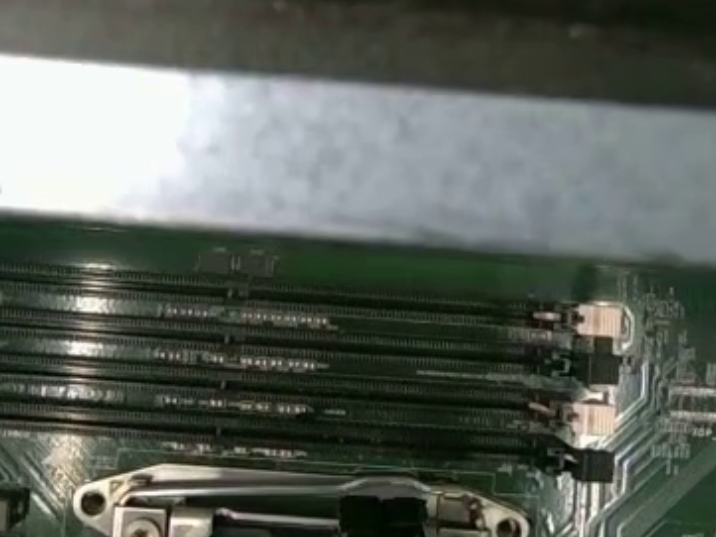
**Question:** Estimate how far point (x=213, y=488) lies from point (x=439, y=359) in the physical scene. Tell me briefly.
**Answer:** The distance from point (x=439, y=359) to point (x=213, y=488) is 2.3 inches.

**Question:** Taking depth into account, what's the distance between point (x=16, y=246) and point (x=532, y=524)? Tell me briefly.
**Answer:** The Euclidean distance from point (x=16, y=246) to point (x=532, y=524) measures 5.2 inches.

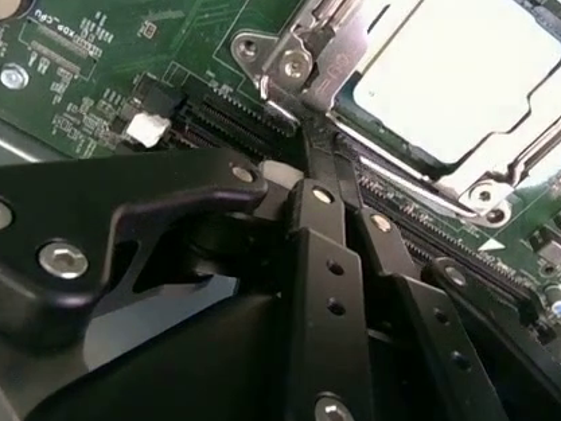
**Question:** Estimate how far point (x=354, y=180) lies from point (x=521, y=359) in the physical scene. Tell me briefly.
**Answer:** The distance from point (x=521, y=359) to point (x=354, y=180) is 2.3 inches.

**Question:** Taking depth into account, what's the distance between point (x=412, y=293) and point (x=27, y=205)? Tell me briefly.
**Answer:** The Euclidean distance from point (x=412, y=293) to point (x=27, y=205) measures 2.6 inches.

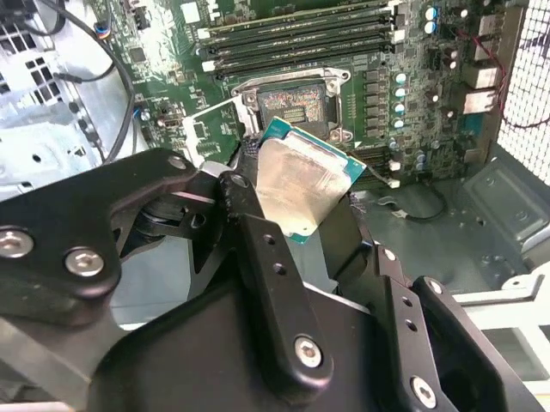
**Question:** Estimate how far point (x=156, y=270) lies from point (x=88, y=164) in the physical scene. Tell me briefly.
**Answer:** The distance from point (x=88, y=164) to point (x=156, y=270) is 4.4 inches.

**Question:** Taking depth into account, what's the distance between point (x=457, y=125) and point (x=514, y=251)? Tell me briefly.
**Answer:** The Euclidean distance from point (x=457, y=125) to point (x=514, y=251) measures 5.2 inches.

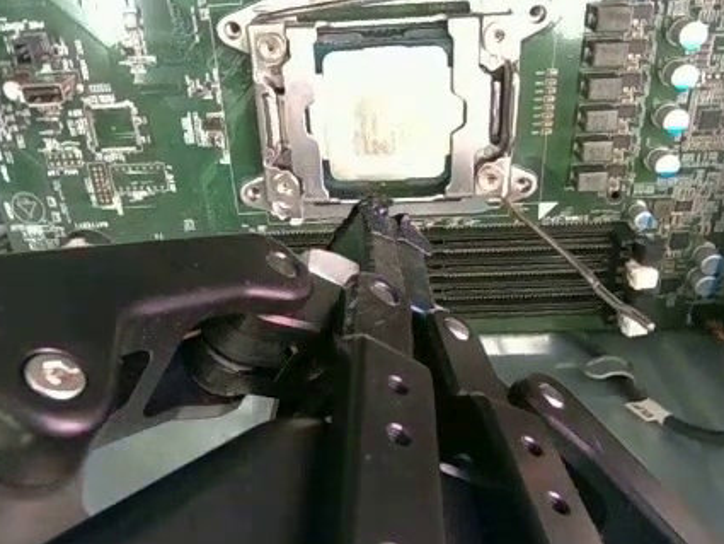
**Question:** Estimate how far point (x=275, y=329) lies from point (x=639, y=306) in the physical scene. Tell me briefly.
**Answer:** The distance from point (x=639, y=306) to point (x=275, y=329) is 6.9 inches.

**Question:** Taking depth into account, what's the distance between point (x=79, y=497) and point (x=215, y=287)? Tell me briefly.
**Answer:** The Euclidean distance from point (x=79, y=497) to point (x=215, y=287) measures 1.4 inches.

